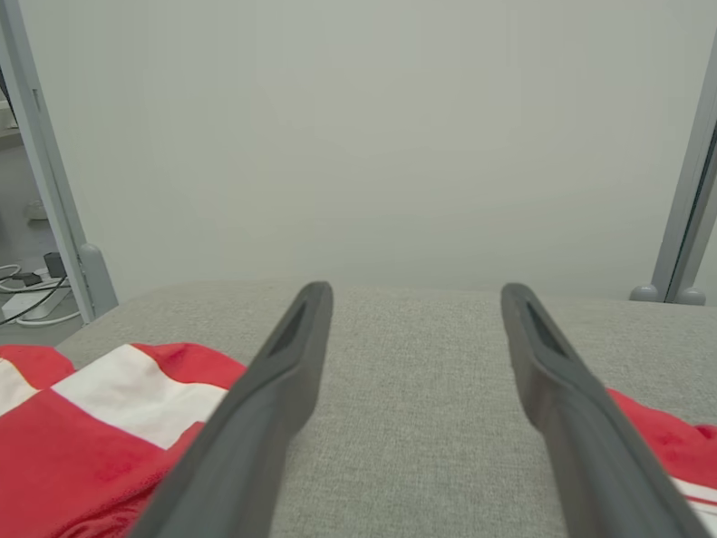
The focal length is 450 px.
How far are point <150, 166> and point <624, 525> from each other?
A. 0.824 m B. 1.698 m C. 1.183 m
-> A. 0.824 m
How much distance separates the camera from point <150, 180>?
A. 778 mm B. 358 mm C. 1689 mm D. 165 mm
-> A. 778 mm
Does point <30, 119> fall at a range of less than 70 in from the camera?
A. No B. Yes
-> B. Yes
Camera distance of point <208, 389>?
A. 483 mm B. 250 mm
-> B. 250 mm
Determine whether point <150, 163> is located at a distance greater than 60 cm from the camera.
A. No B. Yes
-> B. Yes
